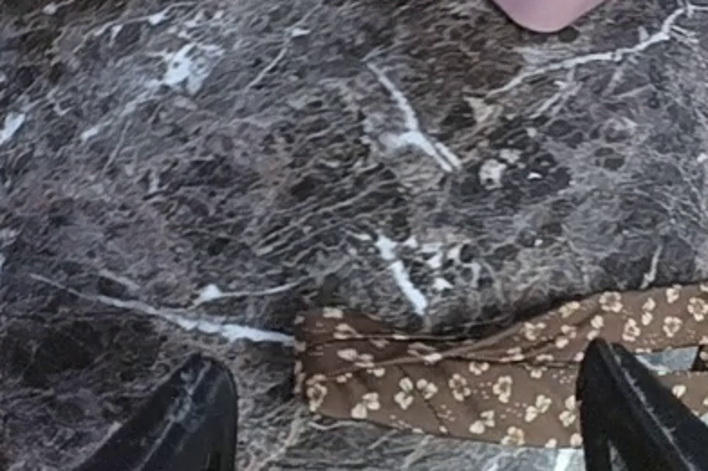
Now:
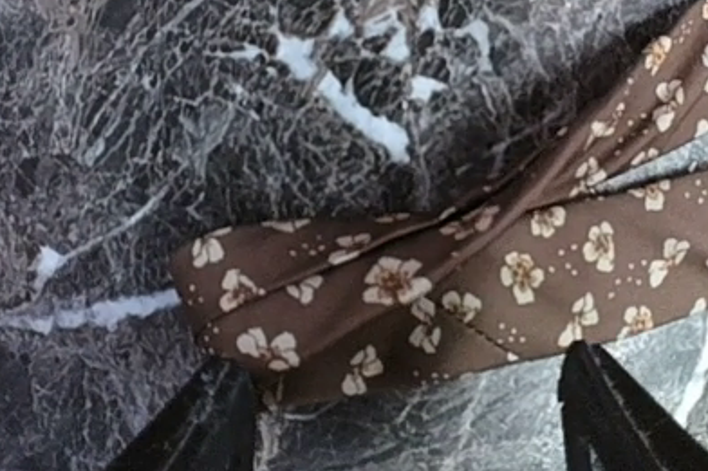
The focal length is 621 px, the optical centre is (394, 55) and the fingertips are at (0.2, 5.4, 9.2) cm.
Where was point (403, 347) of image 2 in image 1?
[390, 400]
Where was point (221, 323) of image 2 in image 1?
[331, 343]
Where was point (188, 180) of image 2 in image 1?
[310, 283]
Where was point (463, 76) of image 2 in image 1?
[461, 285]
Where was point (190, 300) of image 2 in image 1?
[315, 330]
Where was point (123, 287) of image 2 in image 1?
[250, 322]
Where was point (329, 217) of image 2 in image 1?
[380, 322]
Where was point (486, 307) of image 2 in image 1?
[438, 393]
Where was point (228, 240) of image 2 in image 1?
[345, 312]
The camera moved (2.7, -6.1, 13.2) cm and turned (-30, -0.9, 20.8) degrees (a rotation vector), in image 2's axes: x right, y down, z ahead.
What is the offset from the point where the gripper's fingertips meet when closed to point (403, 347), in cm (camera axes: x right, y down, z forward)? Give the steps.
In image 1: (390, 400)
Lens distortion: too large to triangulate
Depth by eye ≈ 12.1 cm
Right of the camera ≈ 0.2 cm
Down from the camera ≈ 6.2 cm
Offset = (right, down, depth) − fingertips = (0.2, 6.2, 12.1) − (0.2, 5.4, 9.2) = (0.0, 0.8, 2.9) cm
Would closing now pinch that exact spot? no
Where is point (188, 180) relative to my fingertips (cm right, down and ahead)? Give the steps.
In image 1: (310, 283)
Lens distortion: small
Corrected for the turn = (310, 283) rotated by (30, 0.9, -20.8) degrees = (348, -34)
Parallax in y = -34 − 180 = -214 px
Pixels from centre = -34 − 55 = -89 px
Depth = (focal length × move down − pixels from centre × move ahead) ÷ parallax = (621 × (-6.1) − (-89) × 13.2) ÷ (-214) = (-3788.1 − (-1174.8)) ÷ (-214) = -2613.3 ÷ (-214) = 12.2 cm
Right of the camera ≈ -4.3 cm
Down from the camera ≈ 2.6 cm
Offset = (right, down, depth) − fingertips = (-4.3, 2.6, 12.2) − (0.2, 5.4, 9.2) = (-4.5, -2.8, 3.0) cm
Would closing now pinch that exact spot? no
